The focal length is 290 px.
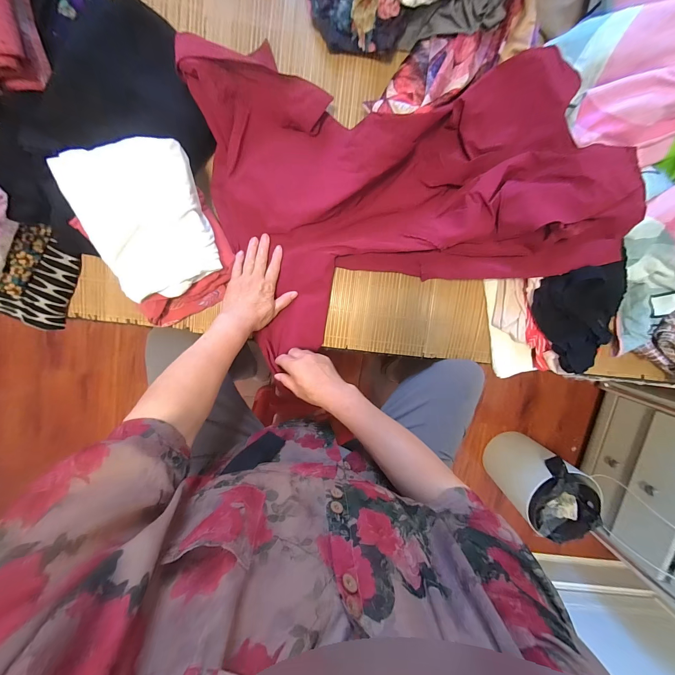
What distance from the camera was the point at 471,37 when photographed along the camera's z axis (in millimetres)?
464

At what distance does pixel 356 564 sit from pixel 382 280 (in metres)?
0.428

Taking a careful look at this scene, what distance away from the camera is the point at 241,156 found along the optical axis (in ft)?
1.544

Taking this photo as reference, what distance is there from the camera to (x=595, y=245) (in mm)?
429

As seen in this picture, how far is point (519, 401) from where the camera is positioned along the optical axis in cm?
103.8

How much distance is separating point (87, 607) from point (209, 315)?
434 millimetres

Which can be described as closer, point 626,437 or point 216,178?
point 216,178

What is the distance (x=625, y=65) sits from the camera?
39.7 cm

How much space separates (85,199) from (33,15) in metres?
0.240

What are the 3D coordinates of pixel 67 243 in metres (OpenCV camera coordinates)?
(-0.439, -0.153, 0.477)

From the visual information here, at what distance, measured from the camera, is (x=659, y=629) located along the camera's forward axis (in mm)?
893

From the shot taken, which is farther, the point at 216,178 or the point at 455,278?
the point at 455,278

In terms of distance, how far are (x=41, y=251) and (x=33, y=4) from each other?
0.321m

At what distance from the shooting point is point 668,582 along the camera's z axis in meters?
0.741

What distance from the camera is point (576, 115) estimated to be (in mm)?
437

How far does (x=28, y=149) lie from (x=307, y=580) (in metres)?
0.614

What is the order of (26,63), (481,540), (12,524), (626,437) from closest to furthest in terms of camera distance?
(12,524), (481,540), (26,63), (626,437)

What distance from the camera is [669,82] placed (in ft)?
1.230

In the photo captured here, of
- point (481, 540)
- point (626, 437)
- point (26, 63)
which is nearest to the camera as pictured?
point (481, 540)

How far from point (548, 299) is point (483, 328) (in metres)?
0.115

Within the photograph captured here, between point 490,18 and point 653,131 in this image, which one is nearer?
point 653,131

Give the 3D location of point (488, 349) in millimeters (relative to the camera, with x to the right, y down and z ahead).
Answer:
(295, 24, 571)

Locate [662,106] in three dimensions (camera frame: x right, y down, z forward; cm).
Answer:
(42.7, -30.4, 38.5)
